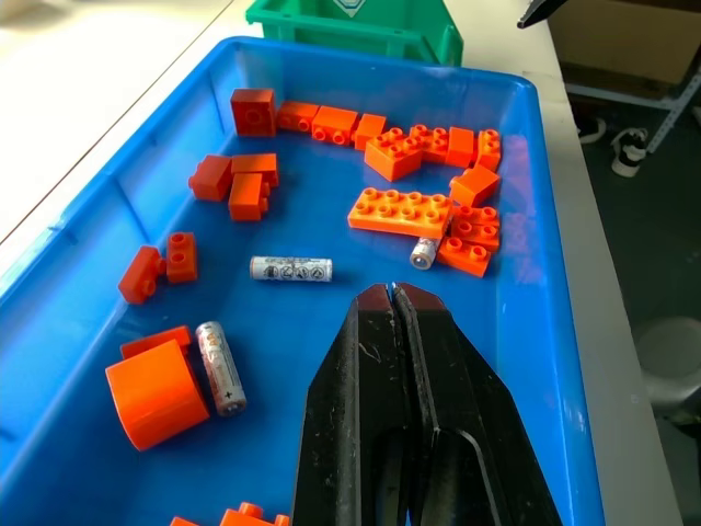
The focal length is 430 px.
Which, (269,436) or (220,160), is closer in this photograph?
(269,436)

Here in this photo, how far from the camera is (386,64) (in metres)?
0.306

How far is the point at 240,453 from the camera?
0.183m

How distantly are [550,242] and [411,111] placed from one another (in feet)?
0.564

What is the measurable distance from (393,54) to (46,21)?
395mm

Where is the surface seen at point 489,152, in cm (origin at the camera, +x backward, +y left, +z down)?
(-29.7, -9.6, -7.8)

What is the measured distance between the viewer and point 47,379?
18.6cm

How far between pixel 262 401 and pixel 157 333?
0.190 feet

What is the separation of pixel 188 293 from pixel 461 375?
0.656ft

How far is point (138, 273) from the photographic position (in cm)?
22.4

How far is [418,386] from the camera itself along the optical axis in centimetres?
6.3

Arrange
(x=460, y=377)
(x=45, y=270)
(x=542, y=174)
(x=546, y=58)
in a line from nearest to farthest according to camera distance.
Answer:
(x=460, y=377), (x=45, y=270), (x=542, y=174), (x=546, y=58)

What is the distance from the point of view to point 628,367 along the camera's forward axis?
22.0cm

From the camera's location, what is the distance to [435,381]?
62mm

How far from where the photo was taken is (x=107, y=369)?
0.567 ft

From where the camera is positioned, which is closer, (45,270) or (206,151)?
(45,270)

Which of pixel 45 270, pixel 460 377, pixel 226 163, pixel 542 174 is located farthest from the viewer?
pixel 226 163

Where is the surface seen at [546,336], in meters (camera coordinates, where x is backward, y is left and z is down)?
(-0.171, -0.078, 0.028)

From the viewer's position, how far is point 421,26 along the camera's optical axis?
1.264ft

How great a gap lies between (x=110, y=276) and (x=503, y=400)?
212mm

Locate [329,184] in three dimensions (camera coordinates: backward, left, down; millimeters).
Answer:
(-294, 14, -55)

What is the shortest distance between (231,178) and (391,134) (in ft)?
0.374
